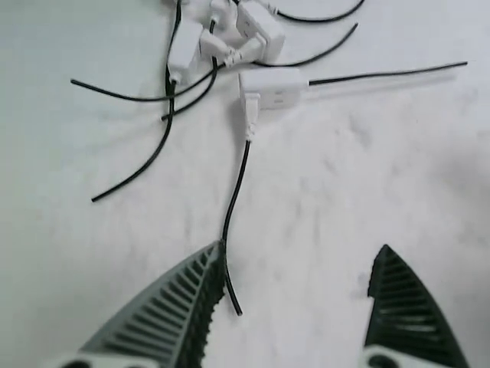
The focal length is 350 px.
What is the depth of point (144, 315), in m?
0.09
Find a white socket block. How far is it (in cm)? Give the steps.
Pixel: (254, 19)
Endpoints: (248, 38), (274, 18)
Apparent size = √((274 - 248)² + (38 - 18)²) = 33 px
Actual size ≈ 2.6 cm
Depth = focal length · actual size / apparent size = 350 · 2.6 / 33 = 27.6 cm
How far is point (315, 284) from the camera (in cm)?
21.9
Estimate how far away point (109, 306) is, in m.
0.22
